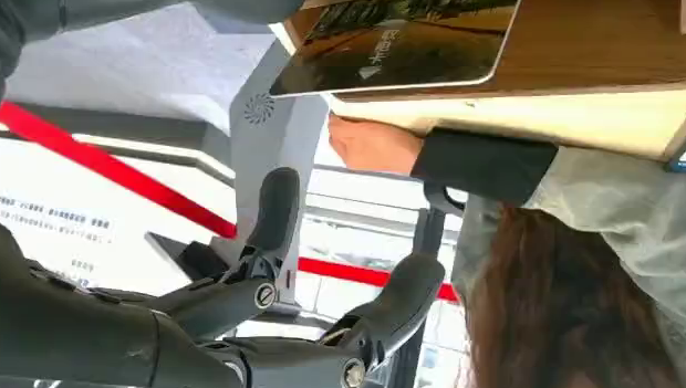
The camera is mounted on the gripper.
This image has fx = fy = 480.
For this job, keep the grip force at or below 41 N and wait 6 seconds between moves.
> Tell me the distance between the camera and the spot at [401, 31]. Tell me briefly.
About 11.0 cm from the camera.
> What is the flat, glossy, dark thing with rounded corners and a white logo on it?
It is a thin panel or mat printed with a dark picture and a white logo.
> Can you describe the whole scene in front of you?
Your dark grey jointed gripper fingers reach in from the left and bottom. A person with long brown hair and a pale grey sleeve with a dark cuff is on the right, next to a wooden surface. Behind them are white and grey surfaces, a bright red stripe and a bright glassy area.
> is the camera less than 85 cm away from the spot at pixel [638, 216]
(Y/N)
Y
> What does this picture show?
It shows your dark gripper fingers near a person with long brown hair beside a wooden surface, in a bright indoor space.
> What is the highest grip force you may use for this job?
41 N
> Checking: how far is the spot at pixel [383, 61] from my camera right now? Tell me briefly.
It's 10.5 cm away.
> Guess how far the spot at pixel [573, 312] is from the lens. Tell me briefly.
Maybe 60.6 cm.
